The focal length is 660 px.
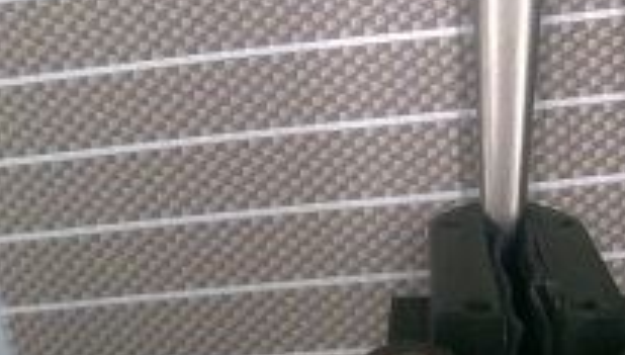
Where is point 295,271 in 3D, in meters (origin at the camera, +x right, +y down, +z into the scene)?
(-0.002, 0.016, 0.113)

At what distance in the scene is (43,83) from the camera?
117 mm

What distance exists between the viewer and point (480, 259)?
7.9 centimetres

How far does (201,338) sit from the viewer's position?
0.392 feet

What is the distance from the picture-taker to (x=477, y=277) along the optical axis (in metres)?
0.076

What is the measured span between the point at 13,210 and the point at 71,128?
0.018 m

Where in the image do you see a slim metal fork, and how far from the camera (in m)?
(508, 37), 0.083 m

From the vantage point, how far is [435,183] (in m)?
0.102

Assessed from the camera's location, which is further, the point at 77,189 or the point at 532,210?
the point at 77,189

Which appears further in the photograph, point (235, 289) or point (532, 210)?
point (235, 289)

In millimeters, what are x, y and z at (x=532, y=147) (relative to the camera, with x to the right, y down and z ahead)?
(32, -5, 93)

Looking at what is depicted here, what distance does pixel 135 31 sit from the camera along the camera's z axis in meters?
0.112

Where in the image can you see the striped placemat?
(210, 159)

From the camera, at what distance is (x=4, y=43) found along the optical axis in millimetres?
118

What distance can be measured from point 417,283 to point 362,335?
0.014 m

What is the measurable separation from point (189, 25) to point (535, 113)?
5.6cm

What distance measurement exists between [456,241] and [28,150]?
0.076 meters

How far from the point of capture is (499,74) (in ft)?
0.284

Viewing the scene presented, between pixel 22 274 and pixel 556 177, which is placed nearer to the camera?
pixel 556 177
